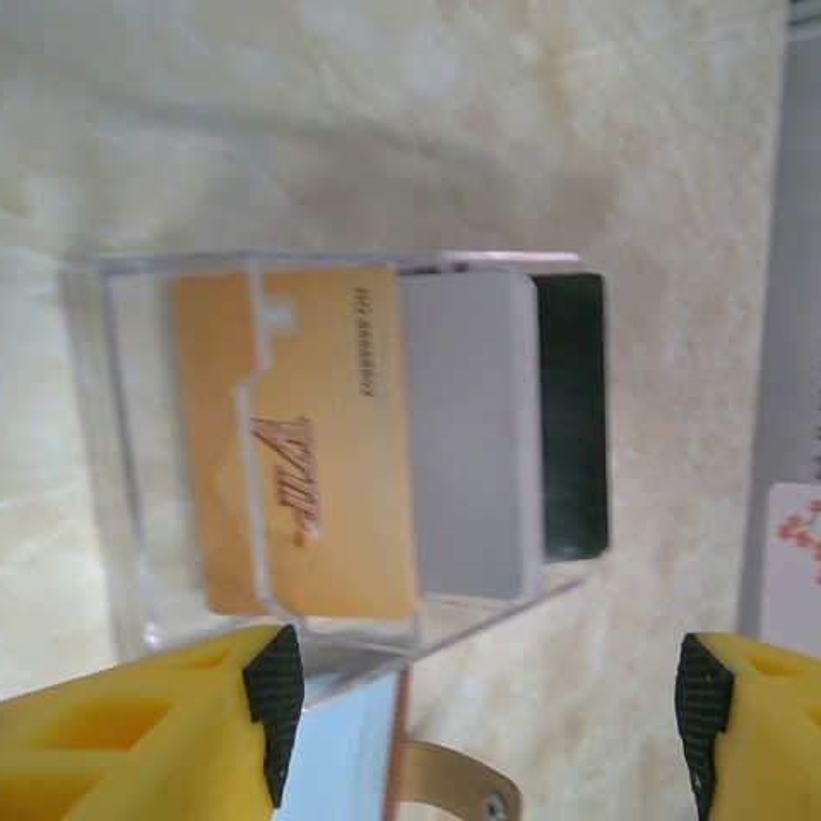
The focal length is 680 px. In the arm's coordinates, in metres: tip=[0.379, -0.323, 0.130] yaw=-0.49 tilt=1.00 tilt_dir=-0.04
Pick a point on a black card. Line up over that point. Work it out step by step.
Black card: pixel (573, 411)
Spot straight below the gripper: (104, 536)
Offset right in the image ≈ 0.101 m
Offset up in the image ≈ 0.028 m
Image right, in the arm's axes = (cos(yaw), sin(yaw)) = (cos(-0.49), sin(-0.49)) = (0.882, -0.471)
Image up, in the arm's axes = (-sin(yaw), cos(yaw)) = (0.471, 0.882)
Move = offset right × image right + offset up × image up = 0.101 × (0.882, -0.471) + 0.028 × (0.471, 0.882) = (0.102, -0.023) m
Target = tip + move = (0.379, -0.323) + (0.102, -0.023) = (0.481, -0.346) m
Distance to move = √(0.102² + (-0.023)²) = 0.105 m
Lined up before the move (within 0.02 m)? 0.105 ≥ 0.02, so no
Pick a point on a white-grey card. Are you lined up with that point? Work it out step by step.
White-grey card: pixel (471, 437)
Spot straight below the gripper: (104, 536)
Offset right in the image ≈ 0.062 m
Offset up in the image ≈ 0.023 m
Image right, in the arm's axes = (cos(yaw), sin(yaw)) = (cos(-0.49), sin(-0.49)) = (0.882, -0.471)
Image up, in the arm's axes = (-sin(yaw), cos(yaw)) = (0.471, 0.882)
Move = offset right × image right + offset up × image up = 0.062 × (0.882, -0.471) + 0.023 × (0.471, 0.882) = (0.066, -0.009) m
Target = tip + move = (0.379, -0.323) + (0.066, -0.009) = (0.445, -0.332) m
Distance to move = √(0.066² + (-0.009)²) = 0.067 m
Lined up (within 0.02 m)? 0.067 ≥ 0.02, so no
